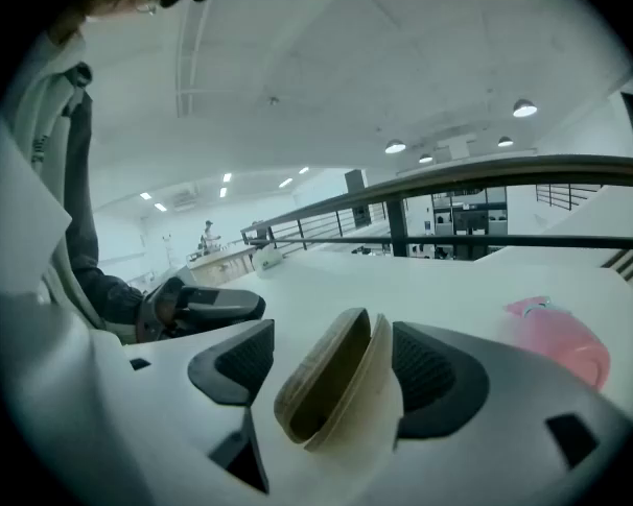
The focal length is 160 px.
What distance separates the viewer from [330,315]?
1.063 feet

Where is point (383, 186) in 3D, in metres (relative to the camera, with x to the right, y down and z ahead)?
(0.261, -0.261, 0.553)

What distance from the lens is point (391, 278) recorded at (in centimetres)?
39.7

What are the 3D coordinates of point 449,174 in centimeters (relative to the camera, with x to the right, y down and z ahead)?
(40.2, -23.7, 35.5)

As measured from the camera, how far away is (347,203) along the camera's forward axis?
29.54 inches

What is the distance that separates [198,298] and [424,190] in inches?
25.16

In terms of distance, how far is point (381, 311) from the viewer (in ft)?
0.944

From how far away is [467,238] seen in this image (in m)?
0.396

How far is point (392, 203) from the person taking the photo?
0.568 m

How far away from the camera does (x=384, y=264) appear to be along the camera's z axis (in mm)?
489

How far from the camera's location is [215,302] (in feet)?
0.503

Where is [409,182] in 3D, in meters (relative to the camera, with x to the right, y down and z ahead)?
(0.323, -0.247, 0.466)

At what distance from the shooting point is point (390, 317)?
262mm
